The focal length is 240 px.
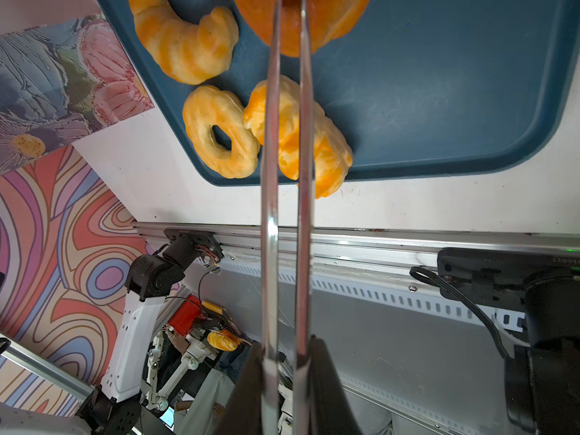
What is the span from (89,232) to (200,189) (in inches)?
18.93

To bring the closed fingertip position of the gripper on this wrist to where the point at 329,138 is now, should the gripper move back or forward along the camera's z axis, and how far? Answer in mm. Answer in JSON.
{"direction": "forward", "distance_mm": 120}

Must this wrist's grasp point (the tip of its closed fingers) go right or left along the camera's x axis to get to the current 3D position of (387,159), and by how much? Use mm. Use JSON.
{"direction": "right", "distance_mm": 94}

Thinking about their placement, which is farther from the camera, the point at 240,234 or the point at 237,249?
the point at 237,249

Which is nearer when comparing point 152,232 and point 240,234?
point 240,234

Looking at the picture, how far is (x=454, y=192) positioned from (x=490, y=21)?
12.2 cm

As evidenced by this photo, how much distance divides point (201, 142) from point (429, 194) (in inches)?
10.36

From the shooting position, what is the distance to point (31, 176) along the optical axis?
1.912 ft

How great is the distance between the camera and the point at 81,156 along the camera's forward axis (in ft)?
2.172

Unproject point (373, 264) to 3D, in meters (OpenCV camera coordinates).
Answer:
(0.113, 0.060, 0.337)

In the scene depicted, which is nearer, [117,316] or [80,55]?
[80,55]

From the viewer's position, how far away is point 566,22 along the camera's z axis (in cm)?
13.8

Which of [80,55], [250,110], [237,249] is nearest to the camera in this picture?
[250,110]

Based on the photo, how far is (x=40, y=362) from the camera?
57.5 cm

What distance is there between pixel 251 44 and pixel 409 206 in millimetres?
214

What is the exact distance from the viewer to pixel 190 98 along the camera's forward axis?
10.64 inches

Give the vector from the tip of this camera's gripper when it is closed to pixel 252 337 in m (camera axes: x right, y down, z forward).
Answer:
(-0.133, 0.344, 0.764)

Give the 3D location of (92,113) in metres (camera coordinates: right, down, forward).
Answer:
(-0.250, -0.123, 0.303)

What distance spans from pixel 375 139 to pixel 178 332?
0.890 m

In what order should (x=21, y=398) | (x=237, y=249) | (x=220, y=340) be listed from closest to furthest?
(x=237, y=249) < (x=21, y=398) < (x=220, y=340)

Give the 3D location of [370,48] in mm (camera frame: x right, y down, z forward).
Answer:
(60, -119, 185)

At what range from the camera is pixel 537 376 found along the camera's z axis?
0.487 ft

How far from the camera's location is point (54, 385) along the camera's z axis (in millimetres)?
608

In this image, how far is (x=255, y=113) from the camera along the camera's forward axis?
219 millimetres

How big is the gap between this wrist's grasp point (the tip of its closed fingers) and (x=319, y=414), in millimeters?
33

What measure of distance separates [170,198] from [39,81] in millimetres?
268

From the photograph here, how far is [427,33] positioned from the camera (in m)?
0.166
